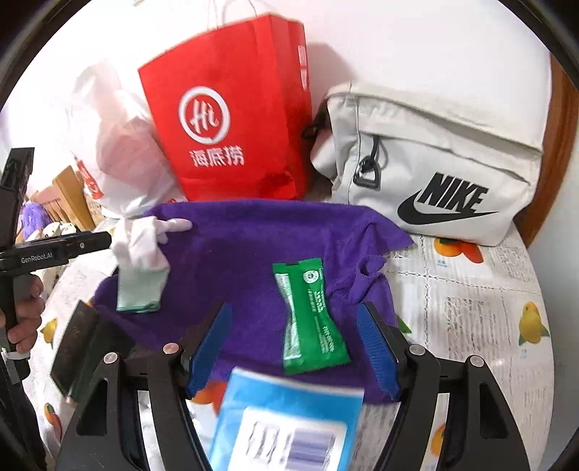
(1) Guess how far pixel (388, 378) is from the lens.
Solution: Roughly 6.8 cm.
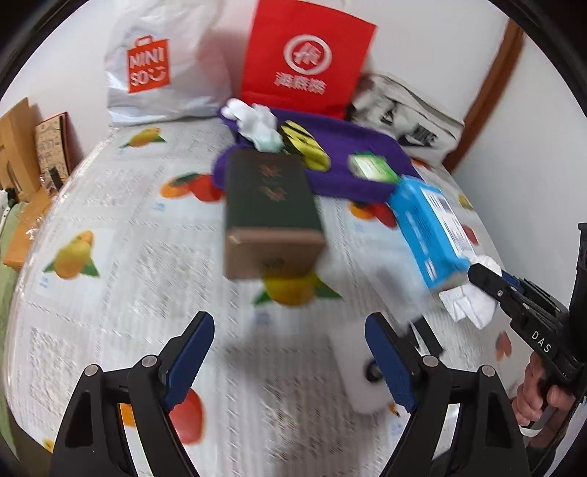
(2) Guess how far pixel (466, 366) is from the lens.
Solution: Roughly 19.9 cm.
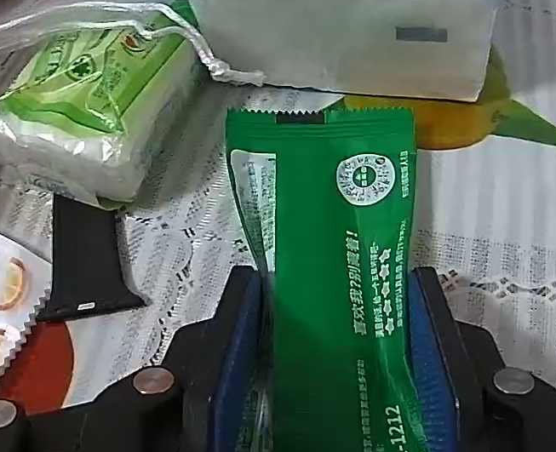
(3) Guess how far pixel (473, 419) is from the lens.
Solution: Roughly 6.6 cm.
